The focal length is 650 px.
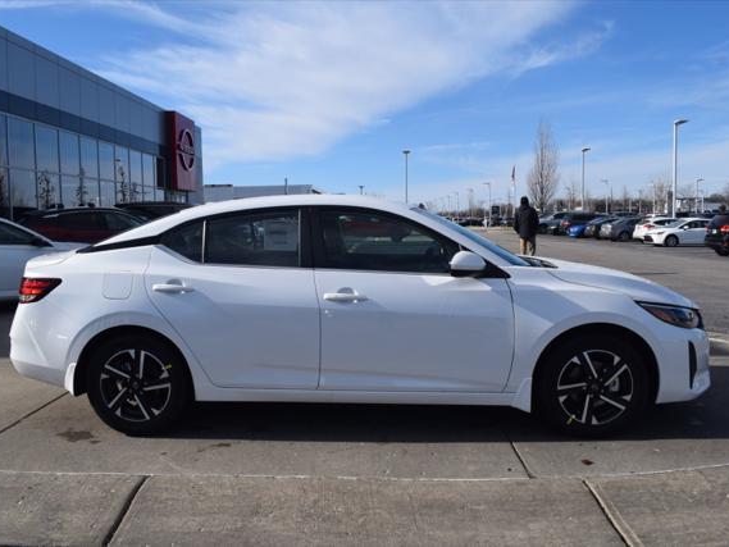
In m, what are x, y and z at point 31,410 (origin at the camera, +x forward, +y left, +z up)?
(4.98, 2.55, -1.05)

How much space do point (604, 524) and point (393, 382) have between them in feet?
4.91

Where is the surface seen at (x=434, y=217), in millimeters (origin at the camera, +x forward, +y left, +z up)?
(4553, -489, 392)

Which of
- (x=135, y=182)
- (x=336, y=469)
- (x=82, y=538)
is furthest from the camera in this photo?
(x=135, y=182)

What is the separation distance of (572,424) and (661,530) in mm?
1148

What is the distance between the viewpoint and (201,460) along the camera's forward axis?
4023 millimetres

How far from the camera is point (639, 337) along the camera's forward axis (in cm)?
424

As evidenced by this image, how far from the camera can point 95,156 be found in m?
25.1

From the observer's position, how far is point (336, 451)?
417cm

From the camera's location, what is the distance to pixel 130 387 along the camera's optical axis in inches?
170

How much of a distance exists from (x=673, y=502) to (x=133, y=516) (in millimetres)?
2756

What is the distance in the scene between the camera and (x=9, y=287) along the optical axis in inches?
369

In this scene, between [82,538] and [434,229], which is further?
[434,229]

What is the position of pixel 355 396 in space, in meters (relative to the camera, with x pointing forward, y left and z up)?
(4.27, 0.06, -0.80)

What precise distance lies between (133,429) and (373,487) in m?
1.78

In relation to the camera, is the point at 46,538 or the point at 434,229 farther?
the point at 434,229

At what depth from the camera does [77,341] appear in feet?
14.1

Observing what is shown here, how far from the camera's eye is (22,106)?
19.8m

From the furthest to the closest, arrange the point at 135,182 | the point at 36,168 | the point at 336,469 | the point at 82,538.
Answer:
the point at 135,182 → the point at 36,168 → the point at 336,469 → the point at 82,538

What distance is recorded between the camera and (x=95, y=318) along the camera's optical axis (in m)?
4.27

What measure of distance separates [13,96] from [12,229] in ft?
38.9

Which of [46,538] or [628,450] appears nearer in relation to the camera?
[46,538]

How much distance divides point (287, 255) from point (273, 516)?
1.72m
